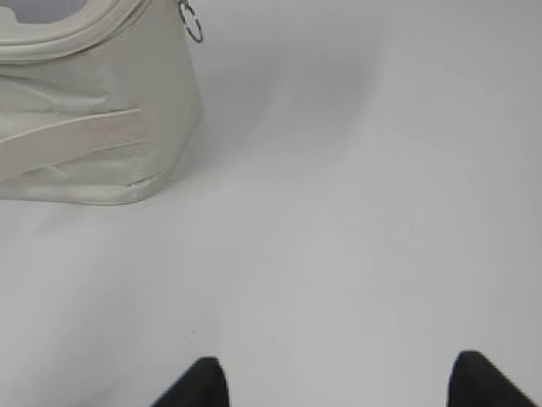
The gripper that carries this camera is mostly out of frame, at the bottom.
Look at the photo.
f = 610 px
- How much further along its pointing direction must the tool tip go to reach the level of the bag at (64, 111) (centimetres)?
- approx. 27.4 cm
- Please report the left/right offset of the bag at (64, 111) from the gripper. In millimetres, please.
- left by 157 mm
